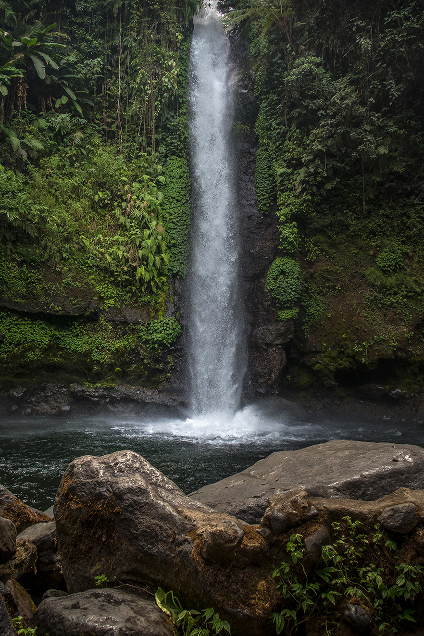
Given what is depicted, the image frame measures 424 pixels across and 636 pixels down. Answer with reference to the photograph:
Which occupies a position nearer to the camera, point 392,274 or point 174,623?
point 174,623

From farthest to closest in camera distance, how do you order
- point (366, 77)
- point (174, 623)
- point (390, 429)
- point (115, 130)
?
1. point (115, 130)
2. point (366, 77)
3. point (390, 429)
4. point (174, 623)

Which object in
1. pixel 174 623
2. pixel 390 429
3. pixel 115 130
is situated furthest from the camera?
pixel 115 130

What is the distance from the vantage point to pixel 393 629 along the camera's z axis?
2.37 meters

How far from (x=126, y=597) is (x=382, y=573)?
1633 millimetres

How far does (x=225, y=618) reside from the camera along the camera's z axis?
8.10 ft

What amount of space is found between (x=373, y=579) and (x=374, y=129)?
1238cm

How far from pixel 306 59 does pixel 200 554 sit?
1396 centimetres

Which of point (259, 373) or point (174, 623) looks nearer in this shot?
point (174, 623)

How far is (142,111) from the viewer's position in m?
15.6

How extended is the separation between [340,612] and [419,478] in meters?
1.70

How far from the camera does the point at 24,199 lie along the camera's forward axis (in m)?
10.9

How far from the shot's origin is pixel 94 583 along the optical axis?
277 centimetres

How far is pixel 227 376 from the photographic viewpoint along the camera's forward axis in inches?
495

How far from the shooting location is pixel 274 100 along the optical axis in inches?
549

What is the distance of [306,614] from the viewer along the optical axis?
249cm

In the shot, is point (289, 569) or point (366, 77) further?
point (366, 77)

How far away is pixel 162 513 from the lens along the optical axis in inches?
112

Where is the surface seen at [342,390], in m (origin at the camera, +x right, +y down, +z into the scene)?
(3.98, 2.19, 11.96)

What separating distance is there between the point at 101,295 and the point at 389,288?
8.77m

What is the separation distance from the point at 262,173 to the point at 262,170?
4.3 inches

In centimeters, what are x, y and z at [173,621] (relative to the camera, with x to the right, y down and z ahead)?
(-24, 187, 246)

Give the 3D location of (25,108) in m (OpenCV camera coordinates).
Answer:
(-6.97, -7.83, 14.08)
